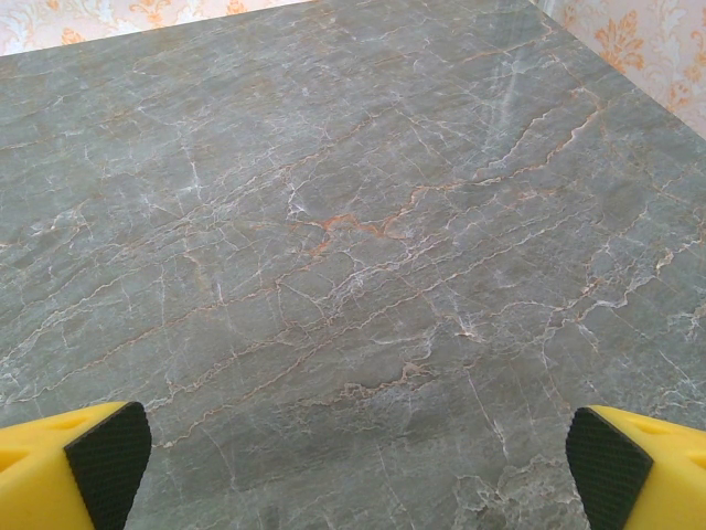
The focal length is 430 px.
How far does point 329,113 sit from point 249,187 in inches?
3.00

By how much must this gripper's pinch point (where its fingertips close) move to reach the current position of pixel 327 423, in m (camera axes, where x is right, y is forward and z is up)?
(-0.011, 0.059, -0.022)

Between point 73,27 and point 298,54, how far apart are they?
0.199m

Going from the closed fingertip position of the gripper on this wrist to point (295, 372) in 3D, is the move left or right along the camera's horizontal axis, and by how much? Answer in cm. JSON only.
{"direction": "left", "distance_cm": 2.4}

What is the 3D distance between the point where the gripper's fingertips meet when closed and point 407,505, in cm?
6.1

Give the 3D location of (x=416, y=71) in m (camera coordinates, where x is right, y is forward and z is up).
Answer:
(0.040, 0.293, 0.130)

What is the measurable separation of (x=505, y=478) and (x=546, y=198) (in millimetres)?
134

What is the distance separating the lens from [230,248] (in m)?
0.205

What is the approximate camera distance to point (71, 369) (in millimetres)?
171

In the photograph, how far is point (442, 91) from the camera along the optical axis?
0.905ft

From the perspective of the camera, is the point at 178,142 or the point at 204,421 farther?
the point at 178,142

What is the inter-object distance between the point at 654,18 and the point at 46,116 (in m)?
0.437

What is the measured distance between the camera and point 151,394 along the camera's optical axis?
0.162 m

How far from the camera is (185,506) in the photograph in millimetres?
139

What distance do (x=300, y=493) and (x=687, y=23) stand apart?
376mm

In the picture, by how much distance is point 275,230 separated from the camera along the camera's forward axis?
211 mm

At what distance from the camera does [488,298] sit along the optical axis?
0.180m

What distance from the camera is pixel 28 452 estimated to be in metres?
0.070

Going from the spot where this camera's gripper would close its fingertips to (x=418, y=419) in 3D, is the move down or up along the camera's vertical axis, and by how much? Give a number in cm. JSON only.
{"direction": "down", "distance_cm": 2.0}

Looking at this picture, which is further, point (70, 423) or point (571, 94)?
point (571, 94)

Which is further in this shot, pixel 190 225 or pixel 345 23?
pixel 345 23

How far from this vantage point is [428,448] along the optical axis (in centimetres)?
14.5

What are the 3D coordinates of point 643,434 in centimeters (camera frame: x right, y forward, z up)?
(5.0, 7.5, -3.0)

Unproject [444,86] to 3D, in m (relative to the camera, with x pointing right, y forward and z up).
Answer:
(0.056, 0.279, 0.114)

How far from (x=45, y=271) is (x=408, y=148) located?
194 millimetres

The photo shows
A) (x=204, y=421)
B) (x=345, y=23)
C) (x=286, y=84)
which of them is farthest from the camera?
(x=345, y=23)

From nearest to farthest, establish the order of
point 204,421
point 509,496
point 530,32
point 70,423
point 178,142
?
point 70,423 < point 509,496 < point 204,421 < point 178,142 < point 530,32
